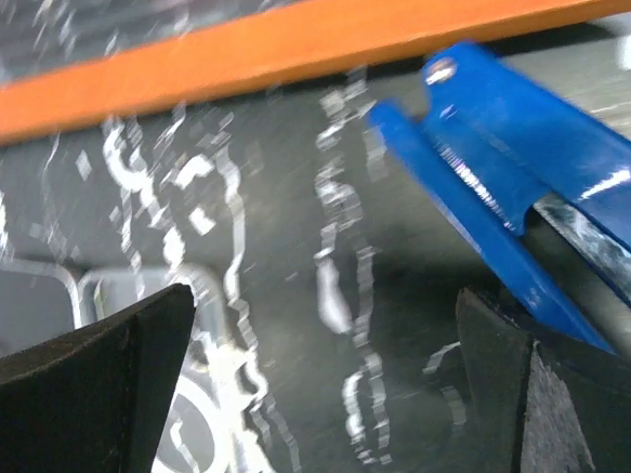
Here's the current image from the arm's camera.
What's the depth of the spot at pixel <123, 200> in this frame? 211 mm.
How much farther from the camera is the spot at pixel <383, 83> than the spot at pixel <516, 319>? 46 mm.
Depth to the spot at pixel <296, 278>, please. 178 mm.
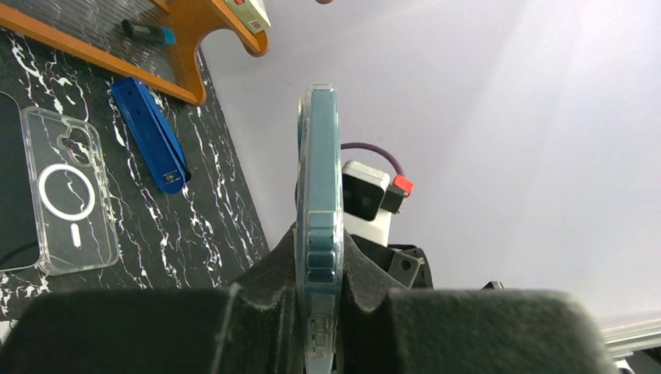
What's the depth of the spot at pixel <316, 49> in this frame? 738 mm.
How much farther from the camera is the spot at pixel <653, 212> than the spot at pixel <331, 283>? 597 mm.
Depth to the spot at pixel <638, 59>, please. 653 mm.
